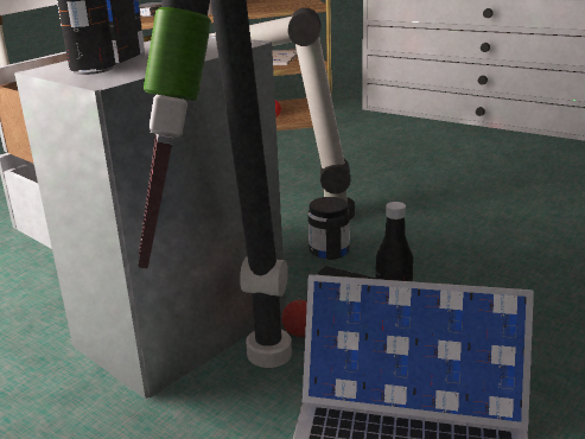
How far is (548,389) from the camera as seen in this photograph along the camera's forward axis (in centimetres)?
104.3

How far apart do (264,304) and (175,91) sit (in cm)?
52.4

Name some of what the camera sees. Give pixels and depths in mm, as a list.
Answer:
- jar (329, 228): 1383 mm
- laptop (413, 392): 980 mm
- can (86, 25): 885 mm

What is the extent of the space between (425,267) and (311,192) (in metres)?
0.45

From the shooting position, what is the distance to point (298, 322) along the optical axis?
114.4 centimetres

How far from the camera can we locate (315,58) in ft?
4.69

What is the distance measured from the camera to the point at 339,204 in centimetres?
140.1

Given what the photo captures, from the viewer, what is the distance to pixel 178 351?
3.483 feet

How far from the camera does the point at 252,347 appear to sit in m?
1.10

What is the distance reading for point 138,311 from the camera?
3.195ft

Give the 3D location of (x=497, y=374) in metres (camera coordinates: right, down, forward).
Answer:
(0.279, 0.212, 0.960)

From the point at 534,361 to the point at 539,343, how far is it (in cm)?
5.1

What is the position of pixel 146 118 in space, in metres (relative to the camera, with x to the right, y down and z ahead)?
(-0.197, -0.137, 0.895)

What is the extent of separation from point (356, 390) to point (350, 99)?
1.67 metres

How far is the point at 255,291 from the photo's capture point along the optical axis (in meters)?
1.05
